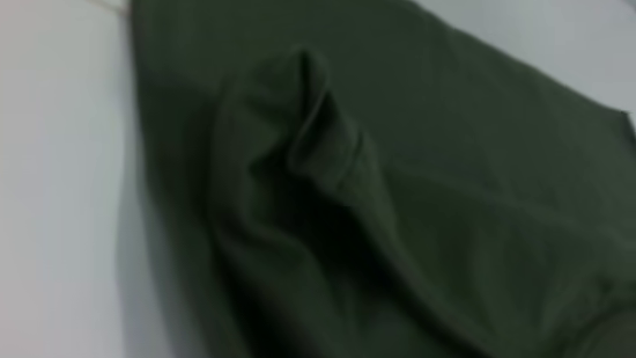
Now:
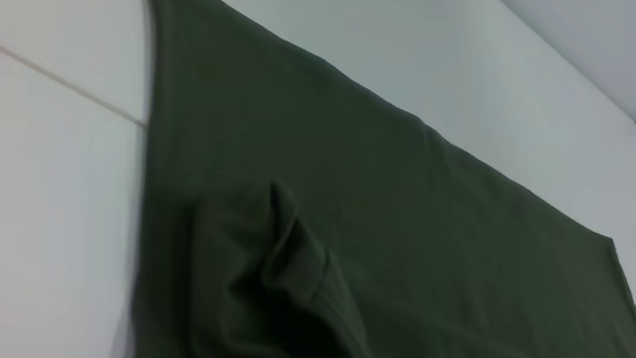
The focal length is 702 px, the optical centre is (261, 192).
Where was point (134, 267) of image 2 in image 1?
[137, 151]
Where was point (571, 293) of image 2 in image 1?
[594, 165]
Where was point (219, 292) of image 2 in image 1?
[231, 171]
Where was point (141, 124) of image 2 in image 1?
[121, 11]
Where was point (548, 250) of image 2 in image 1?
[565, 125]
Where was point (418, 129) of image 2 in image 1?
[416, 12]
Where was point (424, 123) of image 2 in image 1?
[422, 7]
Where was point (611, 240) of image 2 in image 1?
[626, 114]
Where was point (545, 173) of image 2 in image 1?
[551, 53]
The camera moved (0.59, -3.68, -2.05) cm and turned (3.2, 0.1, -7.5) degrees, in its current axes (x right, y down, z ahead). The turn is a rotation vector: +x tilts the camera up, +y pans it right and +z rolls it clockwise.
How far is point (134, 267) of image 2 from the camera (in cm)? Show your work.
Same point in image 1: (137, 151)
Lens distortion: small
With the camera's turn undone = (137, 151) rotated by (-3.2, -0.1, 7.5) degrees = (140, 174)
Disparity in y = 174 - 267 = -93 px
Pixels from centre = 174 - 192 = -18 px
Depth = (focal length * move down - pixels from centre * move ahead) / disparity = (702 * (-3.68) - (-18) * (-2.05)) / (-93) = (-2583.36 - 36.9) / (-93) = -2620.26 / (-93) = 28.2 cm
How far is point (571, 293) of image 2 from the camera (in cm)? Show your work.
Same point in image 1: (594, 165)
Lens distortion: small
With the camera's turn undone = (594, 165) rotated by (-3.2, -0.1, 7.5) degrees = (591, 248)
Disparity in y = 248 - 293 = -45 px
Pixels from centre = 248 - 192 = 56 px
Depth = (focal length * move down - pixels from centre * move ahead) / disparity = (702 * (-3.68) - 56 * (-2.05)) / (-45) = (-2583.36 - (-114.8)) / (-45) = -2468.56 / (-45) = 54.9 cm
